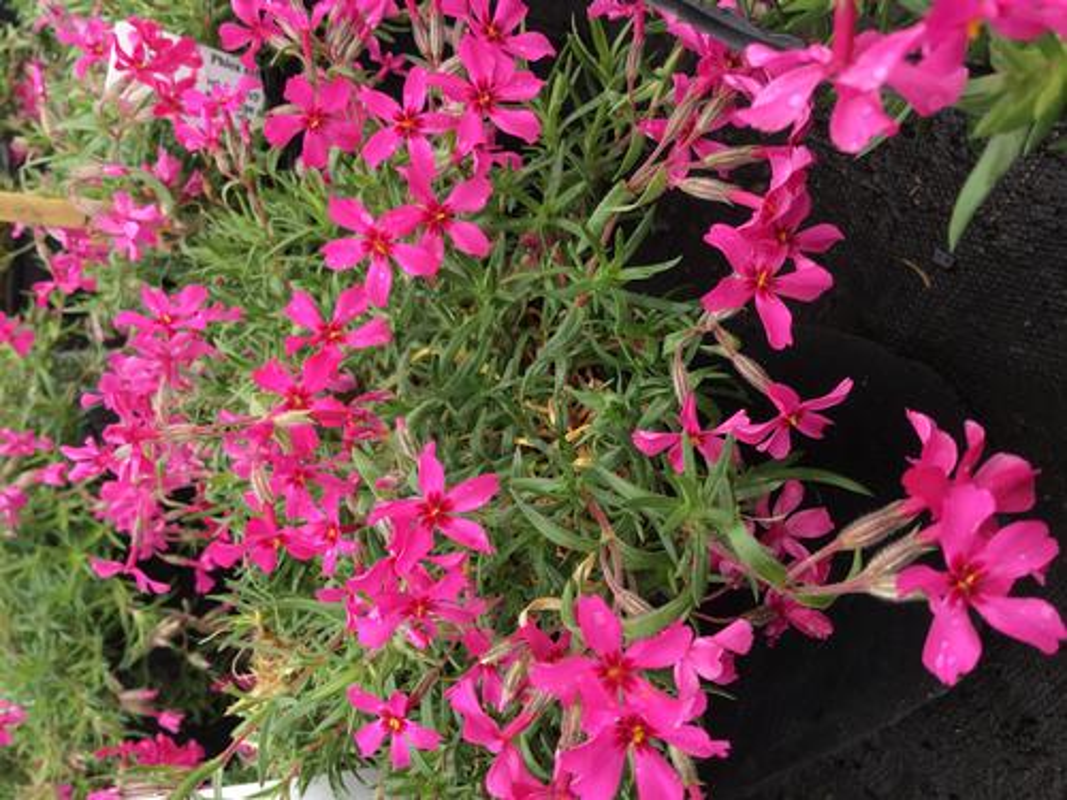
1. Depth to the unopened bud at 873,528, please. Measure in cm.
23 cm
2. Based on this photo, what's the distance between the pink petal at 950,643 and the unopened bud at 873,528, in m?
0.03 m
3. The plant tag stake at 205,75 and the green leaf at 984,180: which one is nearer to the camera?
the green leaf
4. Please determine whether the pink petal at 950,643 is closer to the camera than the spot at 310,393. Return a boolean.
true
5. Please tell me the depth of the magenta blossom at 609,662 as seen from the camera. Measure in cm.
23 cm
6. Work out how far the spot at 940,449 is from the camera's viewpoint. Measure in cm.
22 cm
